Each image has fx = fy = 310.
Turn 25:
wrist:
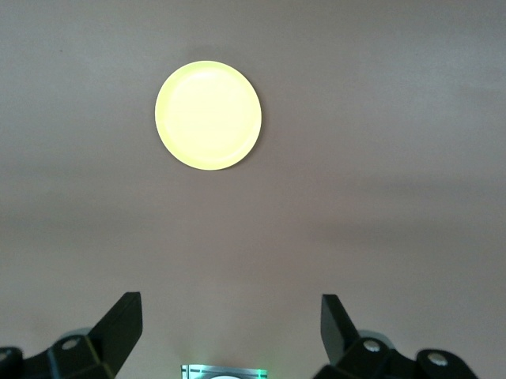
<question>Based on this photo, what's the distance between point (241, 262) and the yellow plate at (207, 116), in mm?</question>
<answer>Approximately 294 mm.</answer>
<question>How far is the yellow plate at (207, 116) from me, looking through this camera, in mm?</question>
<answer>Approximately 541 mm.</answer>
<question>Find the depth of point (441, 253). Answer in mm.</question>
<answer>Approximately 591 mm.</answer>
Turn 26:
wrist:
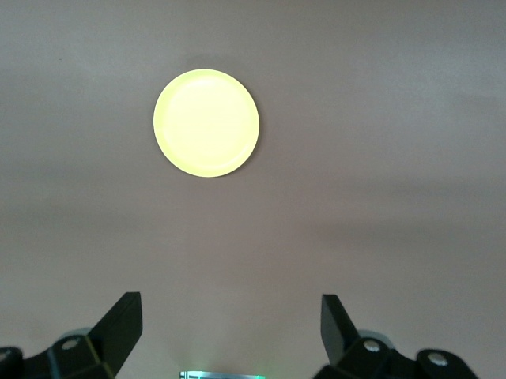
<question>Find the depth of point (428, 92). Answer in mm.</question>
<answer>Approximately 522 mm.</answer>
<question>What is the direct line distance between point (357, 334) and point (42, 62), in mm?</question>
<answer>Approximately 650 mm.</answer>
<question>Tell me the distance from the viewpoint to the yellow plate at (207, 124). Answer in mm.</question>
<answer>Approximately 544 mm.</answer>
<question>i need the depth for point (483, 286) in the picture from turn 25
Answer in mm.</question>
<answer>Approximately 605 mm.</answer>
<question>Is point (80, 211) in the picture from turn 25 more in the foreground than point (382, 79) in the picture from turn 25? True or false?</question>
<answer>False.</answer>
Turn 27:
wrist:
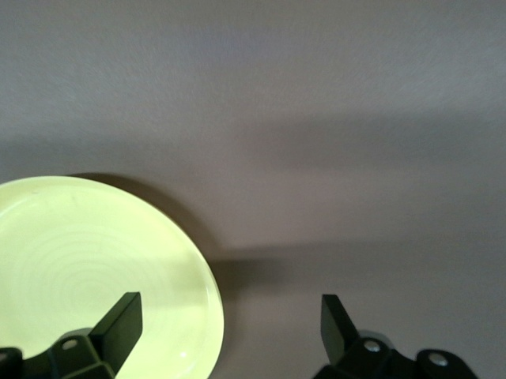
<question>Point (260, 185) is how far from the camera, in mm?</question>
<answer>Approximately 185 mm.</answer>
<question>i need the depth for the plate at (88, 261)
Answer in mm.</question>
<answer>Approximately 194 mm.</answer>
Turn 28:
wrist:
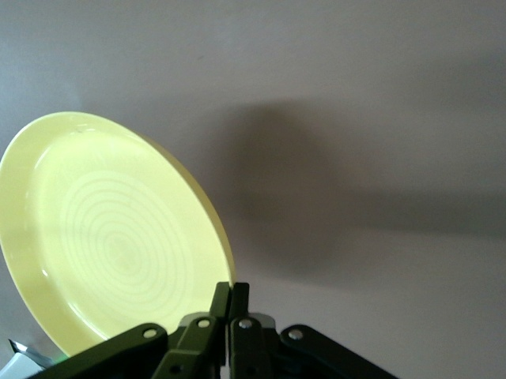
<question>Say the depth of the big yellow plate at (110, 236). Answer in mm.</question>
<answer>Approximately 211 mm.</answer>
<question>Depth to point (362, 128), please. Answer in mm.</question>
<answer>Approximately 242 mm.</answer>
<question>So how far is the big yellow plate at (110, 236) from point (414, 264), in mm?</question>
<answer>Approximately 252 mm.</answer>
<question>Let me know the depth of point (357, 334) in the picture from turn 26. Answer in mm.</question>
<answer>Approximately 117 mm.</answer>
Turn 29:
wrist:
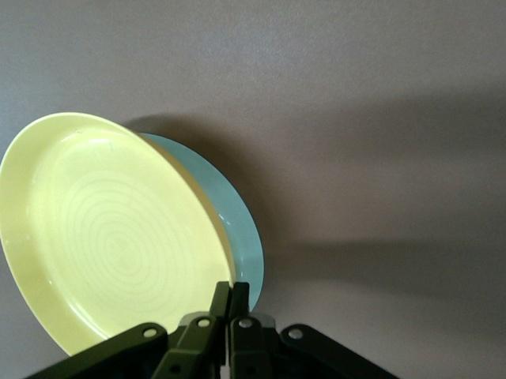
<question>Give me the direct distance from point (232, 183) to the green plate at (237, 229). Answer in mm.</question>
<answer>Approximately 31 mm.</answer>
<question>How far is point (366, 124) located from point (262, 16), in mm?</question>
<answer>Approximately 80 mm.</answer>
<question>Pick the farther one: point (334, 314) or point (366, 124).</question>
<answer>Point (334, 314).</answer>
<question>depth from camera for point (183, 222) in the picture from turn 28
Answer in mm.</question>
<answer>Approximately 180 mm.</answer>
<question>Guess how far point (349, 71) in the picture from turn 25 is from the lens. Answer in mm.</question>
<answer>Approximately 517 mm.</answer>
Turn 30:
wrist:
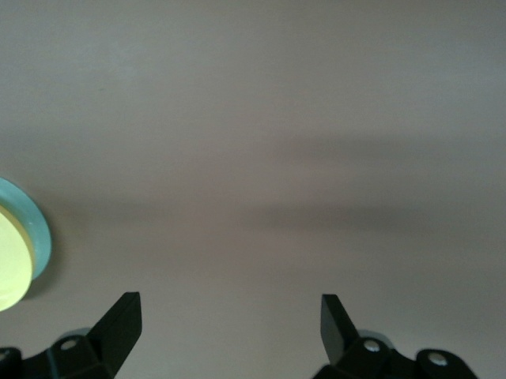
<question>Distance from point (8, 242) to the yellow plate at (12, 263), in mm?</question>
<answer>Approximately 30 mm.</answer>
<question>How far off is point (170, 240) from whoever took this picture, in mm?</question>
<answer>Approximately 424 mm.</answer>
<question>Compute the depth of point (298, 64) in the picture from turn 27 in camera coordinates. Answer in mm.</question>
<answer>Approximately 169 mm.</answer>
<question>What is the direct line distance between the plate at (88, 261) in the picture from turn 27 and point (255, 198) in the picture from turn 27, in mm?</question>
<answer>Approximately 114 mm.</answer>
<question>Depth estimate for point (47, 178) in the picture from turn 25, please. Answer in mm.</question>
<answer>Approximately 585 mm.</answer>
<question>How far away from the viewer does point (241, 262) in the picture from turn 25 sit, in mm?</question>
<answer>Approximately 614 mm.</answer>
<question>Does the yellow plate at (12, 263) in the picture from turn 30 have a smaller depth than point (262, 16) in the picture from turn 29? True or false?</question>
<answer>False.</answer>
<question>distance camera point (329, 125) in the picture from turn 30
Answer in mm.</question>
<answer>Approximately 376 mm.</answer>
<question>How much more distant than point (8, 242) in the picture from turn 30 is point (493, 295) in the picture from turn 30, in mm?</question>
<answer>Approximately 64 mm.</answer>
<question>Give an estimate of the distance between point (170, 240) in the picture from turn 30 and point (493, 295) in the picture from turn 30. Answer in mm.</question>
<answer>Approximately 473 mm.</answer>
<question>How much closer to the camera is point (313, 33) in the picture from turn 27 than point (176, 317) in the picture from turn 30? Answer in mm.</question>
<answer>294 mm.</answer>
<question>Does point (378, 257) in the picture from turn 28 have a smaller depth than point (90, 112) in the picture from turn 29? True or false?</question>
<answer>False.</answer>
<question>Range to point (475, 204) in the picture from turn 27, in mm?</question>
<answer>Approximately 187 mm.</answer>
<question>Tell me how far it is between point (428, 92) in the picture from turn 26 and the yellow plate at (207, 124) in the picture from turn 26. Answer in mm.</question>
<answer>Approximately 386 mm.</answer>
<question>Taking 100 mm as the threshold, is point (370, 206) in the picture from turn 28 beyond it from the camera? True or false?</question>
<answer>True.</answer>
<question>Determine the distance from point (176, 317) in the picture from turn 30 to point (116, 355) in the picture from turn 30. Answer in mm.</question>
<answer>Approximately 367 mm.</answer>
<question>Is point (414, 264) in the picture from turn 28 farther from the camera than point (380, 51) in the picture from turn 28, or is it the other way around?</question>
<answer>Point (414, 264) in the picture from turn 28.</answer>
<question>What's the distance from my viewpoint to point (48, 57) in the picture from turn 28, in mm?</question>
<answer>Approximately 350 mm.</answer>
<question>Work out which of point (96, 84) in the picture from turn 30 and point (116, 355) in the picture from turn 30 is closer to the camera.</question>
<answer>Point (116, 355) in the picture from turn 30.</answer>
